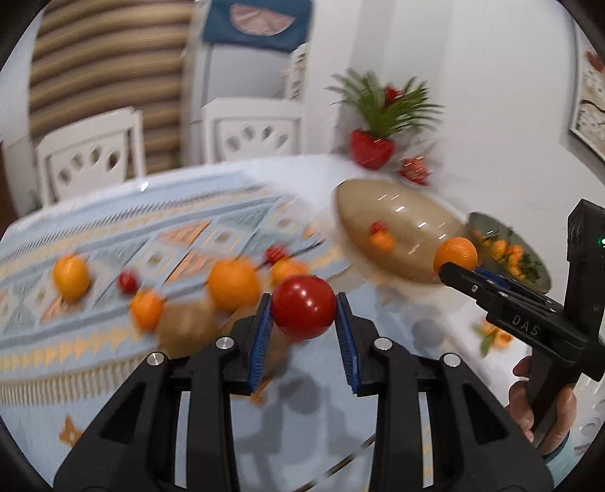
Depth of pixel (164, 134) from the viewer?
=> It's roughly 134.9 centimetres from the lens.
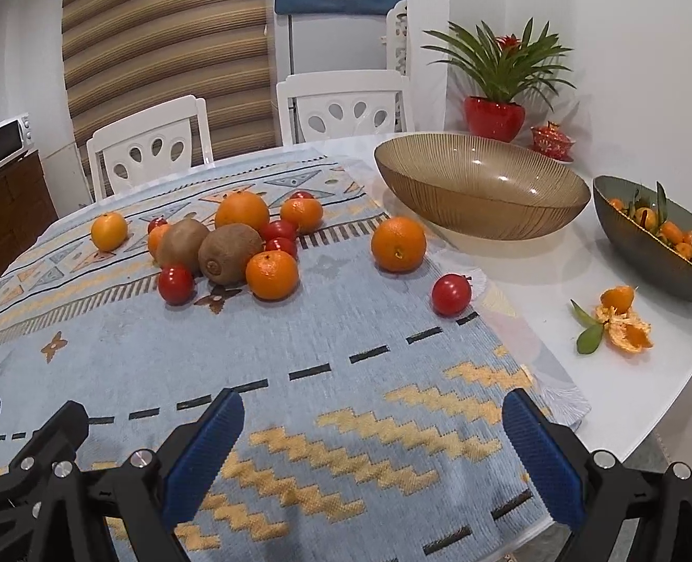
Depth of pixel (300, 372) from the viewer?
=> It's roughly 19.3 centimetres from the lens.
